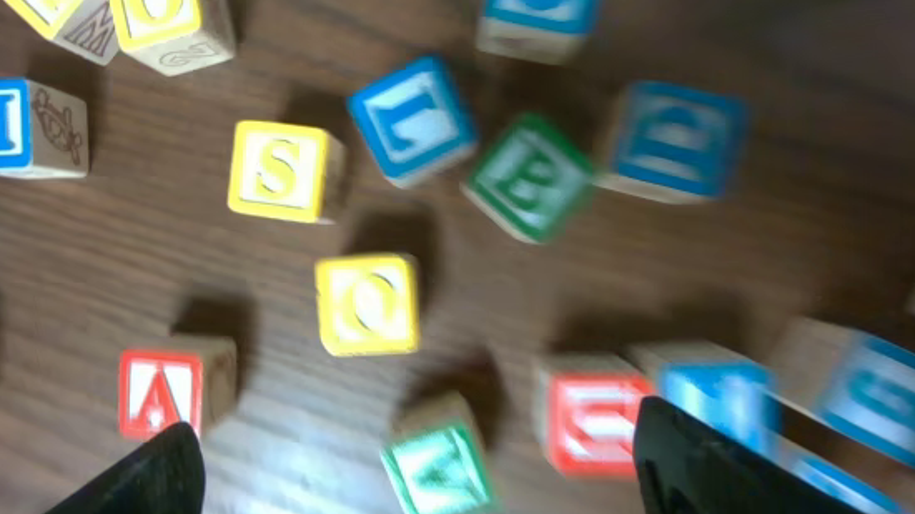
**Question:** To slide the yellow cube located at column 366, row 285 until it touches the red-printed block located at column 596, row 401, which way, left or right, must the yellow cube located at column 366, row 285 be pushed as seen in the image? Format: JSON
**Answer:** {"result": "right"}

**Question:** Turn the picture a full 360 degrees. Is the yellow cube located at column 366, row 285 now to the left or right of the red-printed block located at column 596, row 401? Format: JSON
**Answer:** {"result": "left"}

